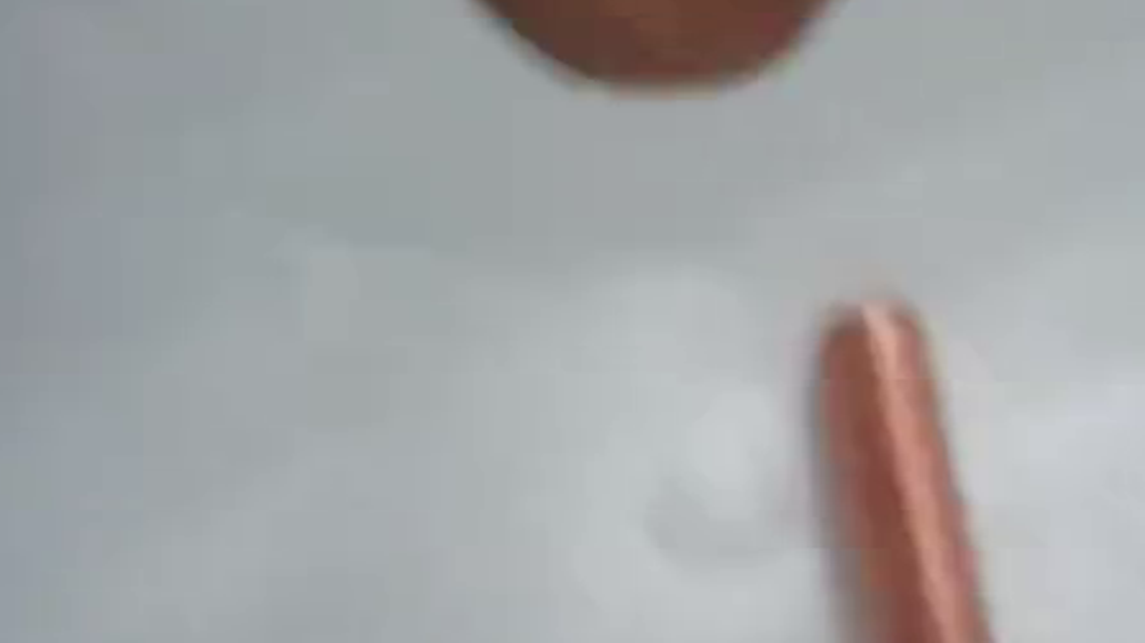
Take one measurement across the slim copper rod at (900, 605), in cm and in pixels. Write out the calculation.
True size ≈ 2.4 cm
Edges: (846, 619), (980, 585)
Size in the image = √((980 − 846)² + (619 − 585)²) = 138 px
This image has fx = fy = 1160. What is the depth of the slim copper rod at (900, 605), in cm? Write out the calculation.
Distance = focal length × true size / size in the image = 1160 × 2.4 / 138 = 20.2 cm
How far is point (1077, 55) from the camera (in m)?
0.18
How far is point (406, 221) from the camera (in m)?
0.20
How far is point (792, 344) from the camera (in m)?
0.20
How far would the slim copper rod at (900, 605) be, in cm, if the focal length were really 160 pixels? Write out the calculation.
Distance = focal length × true size / size in the image = 160 × 2.4 / 138 = 2.8 cm
